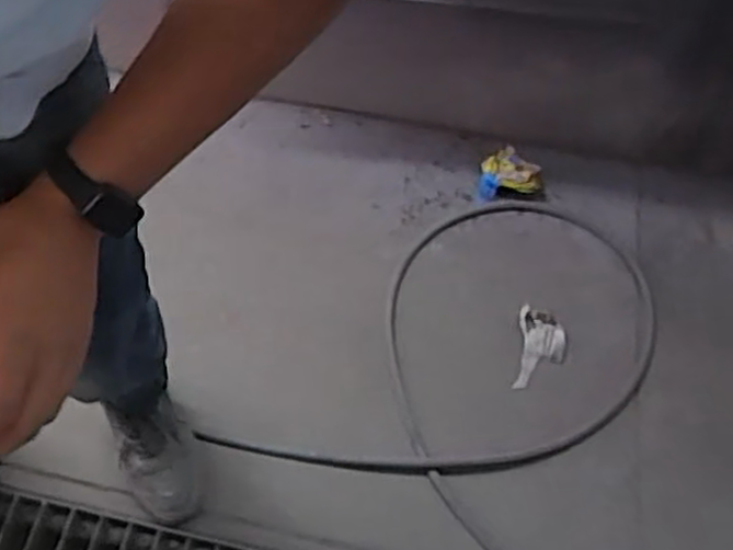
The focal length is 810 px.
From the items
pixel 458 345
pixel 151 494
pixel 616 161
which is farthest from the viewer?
pixel 616 161

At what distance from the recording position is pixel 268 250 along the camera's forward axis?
1.32 metres

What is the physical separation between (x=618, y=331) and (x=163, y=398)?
2.285ft

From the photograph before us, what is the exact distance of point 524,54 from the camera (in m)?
1.17

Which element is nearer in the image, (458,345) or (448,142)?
(458,345)

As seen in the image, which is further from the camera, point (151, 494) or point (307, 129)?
point (307, 129)

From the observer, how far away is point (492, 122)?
1381 mm

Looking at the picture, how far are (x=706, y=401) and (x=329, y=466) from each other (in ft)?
1.78

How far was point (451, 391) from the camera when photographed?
125.8 cm

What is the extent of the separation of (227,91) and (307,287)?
2.851ft

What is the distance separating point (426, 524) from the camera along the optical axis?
1212mm

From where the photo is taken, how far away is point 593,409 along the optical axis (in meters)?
1.25

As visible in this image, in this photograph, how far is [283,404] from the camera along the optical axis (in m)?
1.22

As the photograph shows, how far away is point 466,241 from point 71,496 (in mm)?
735

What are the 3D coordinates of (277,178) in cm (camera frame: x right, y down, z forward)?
(-15.5, -16.9, 140.0)

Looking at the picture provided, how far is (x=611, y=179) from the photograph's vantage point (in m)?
1.46

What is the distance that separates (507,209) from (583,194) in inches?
5.78

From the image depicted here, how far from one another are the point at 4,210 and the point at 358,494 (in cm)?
86.8

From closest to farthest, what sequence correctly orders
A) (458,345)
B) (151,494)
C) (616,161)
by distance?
1. (151,494)
2. (458,345)
3. (616,161)

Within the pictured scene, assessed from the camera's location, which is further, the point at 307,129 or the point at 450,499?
the point at 307,129

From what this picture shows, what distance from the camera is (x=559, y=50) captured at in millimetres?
1130

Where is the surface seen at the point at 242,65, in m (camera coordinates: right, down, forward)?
(-0.068, -0.115, 0.436)

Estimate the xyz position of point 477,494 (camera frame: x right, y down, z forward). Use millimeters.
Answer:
(159, 320, 1229)
